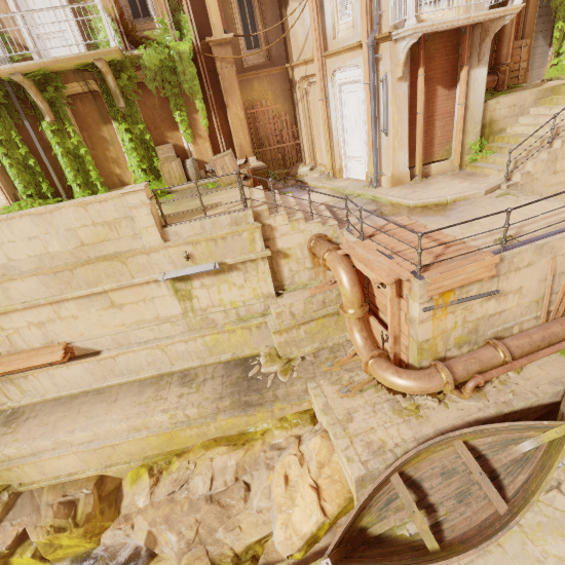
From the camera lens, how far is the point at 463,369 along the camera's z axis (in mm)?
7260

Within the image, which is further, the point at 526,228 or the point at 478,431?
the point at 526,228

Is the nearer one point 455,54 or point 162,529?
point 162,529

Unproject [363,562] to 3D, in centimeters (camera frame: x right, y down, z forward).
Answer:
(156, 541, 639)

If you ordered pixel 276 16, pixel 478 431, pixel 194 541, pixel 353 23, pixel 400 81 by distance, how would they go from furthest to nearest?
pixel 276 16
pixel 353 23
pixel 400 81
pixel 194 541
pixel 478 431

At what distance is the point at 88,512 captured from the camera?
911cm

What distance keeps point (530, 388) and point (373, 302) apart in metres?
4.16

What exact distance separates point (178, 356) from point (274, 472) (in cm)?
448

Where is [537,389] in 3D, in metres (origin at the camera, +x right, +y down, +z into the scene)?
(6.08, 2.56, 7.84)

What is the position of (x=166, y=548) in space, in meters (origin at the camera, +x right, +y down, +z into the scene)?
(-2.99, 6.85, 8.54)

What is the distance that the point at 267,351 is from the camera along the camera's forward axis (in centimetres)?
1037

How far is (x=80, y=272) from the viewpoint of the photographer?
900 centimetres

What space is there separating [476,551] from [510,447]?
7.74ft

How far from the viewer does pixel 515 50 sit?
1347 cm

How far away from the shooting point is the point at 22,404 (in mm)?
10463

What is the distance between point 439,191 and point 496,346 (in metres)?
5.34

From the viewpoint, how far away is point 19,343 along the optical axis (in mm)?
9846

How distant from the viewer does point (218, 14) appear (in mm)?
11343

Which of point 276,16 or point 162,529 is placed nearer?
point 162,529

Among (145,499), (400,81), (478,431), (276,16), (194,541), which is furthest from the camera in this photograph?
(276,16)

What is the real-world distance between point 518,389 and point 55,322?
12520 millimetres

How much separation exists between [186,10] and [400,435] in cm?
1437

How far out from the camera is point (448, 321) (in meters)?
7.38
